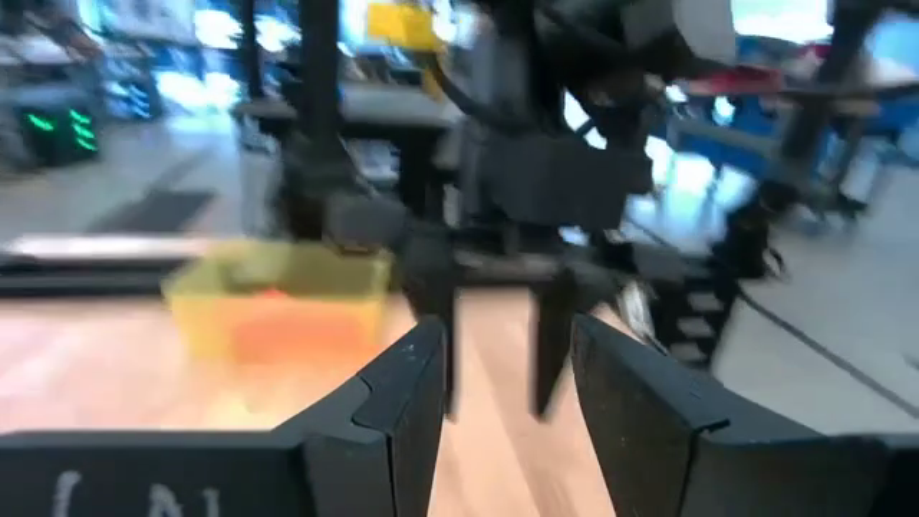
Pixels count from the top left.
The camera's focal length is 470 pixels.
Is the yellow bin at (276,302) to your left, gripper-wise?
yep

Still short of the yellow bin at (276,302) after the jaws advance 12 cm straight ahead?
yep

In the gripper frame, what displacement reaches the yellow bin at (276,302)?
left: 17.3 cm, then down: 11.3 cm, then forward: 26.8 cm

